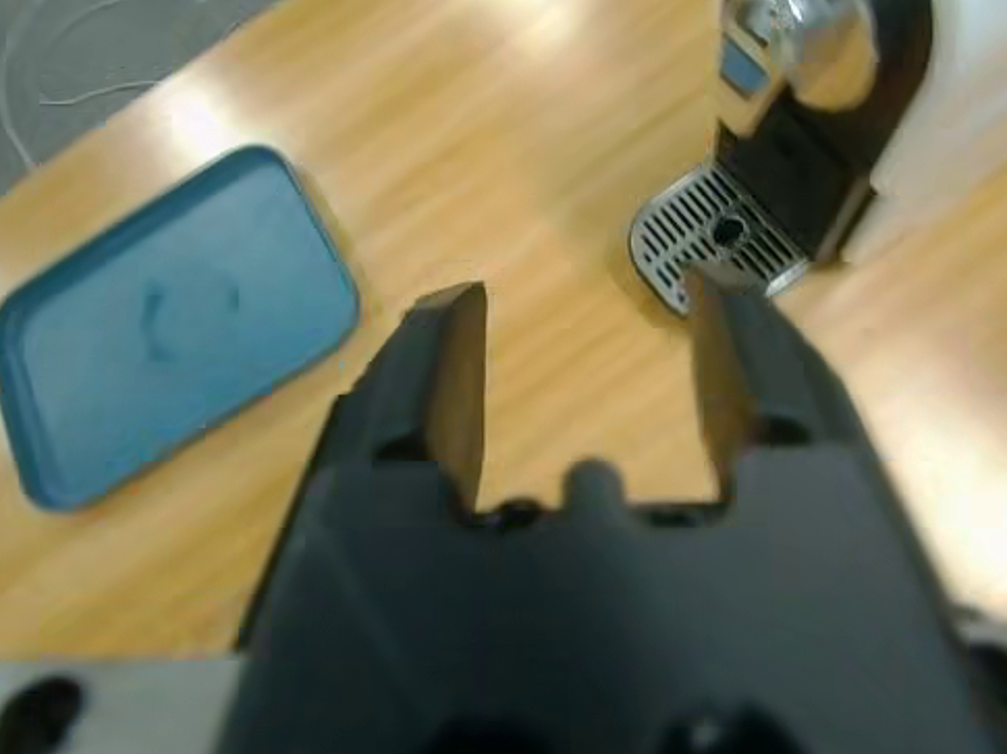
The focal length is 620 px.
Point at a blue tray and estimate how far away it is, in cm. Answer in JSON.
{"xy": [167, 329], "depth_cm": 39.9}
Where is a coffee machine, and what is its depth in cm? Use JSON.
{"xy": [904, 25], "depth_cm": 17.6}
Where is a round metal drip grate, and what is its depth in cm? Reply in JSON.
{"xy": [709, 239], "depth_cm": 33.9}
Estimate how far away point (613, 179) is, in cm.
38.4
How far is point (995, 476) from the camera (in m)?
0.310
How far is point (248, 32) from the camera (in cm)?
45.6
